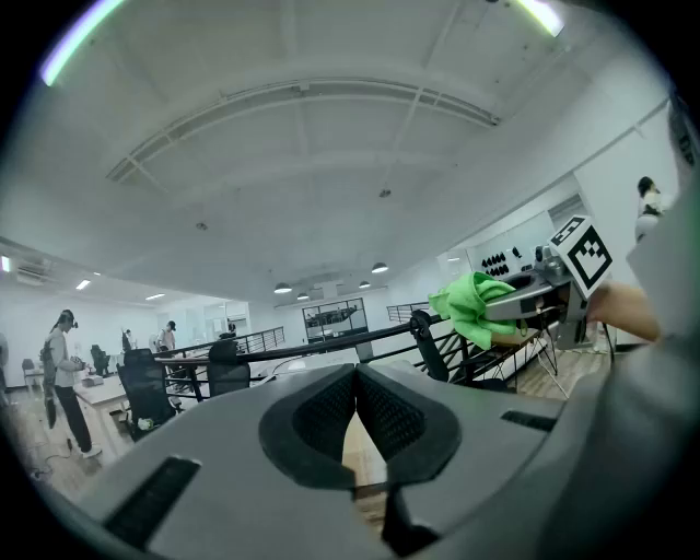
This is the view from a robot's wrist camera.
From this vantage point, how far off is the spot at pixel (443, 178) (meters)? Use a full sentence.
The range from the camera to the spot at pixel (443, 178) is 2.90 meters.
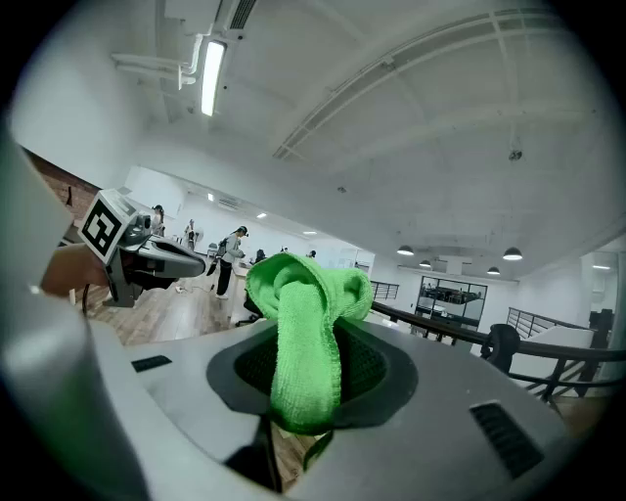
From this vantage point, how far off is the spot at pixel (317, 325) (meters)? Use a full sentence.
The range from the camera to the spot at pixel (317, 325) is 0.09 meters.
